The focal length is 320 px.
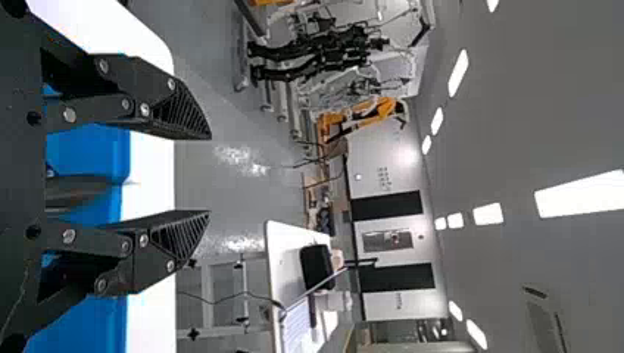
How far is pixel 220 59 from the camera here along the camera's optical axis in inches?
101.08

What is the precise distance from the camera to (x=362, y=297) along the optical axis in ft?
29.606

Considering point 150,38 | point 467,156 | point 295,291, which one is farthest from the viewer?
point 467,156

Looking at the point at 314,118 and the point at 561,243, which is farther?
the point at 314,118

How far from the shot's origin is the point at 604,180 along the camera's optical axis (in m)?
2.269

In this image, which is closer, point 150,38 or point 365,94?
point 150,38

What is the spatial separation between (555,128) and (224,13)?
10.407 feet

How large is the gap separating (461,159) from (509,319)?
2.729 metres

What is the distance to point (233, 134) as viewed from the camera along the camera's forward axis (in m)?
2.650

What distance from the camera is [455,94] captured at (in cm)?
569.6

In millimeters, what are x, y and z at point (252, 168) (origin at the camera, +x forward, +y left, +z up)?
(2958, 555, 63)

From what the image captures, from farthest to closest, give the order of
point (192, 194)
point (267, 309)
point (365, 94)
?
point (365, 94), point (192, 194), point (267, 309)

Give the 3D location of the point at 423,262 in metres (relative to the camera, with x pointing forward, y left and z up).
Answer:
(8.726, -3.042, -2.405)

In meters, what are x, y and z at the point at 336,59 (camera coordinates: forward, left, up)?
(3.009, -0.226, 1.097)

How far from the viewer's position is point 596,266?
259.1 centimetres

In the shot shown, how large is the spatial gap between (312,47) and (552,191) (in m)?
2.568

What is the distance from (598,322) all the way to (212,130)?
3515mm

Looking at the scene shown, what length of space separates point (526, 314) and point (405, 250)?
4863 millimetres

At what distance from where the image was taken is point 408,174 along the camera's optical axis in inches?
340.10

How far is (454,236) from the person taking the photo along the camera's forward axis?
7143mm

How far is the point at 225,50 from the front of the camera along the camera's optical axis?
2.689 m

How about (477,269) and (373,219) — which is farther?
(373,219)

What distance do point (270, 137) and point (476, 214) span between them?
153.63 inches
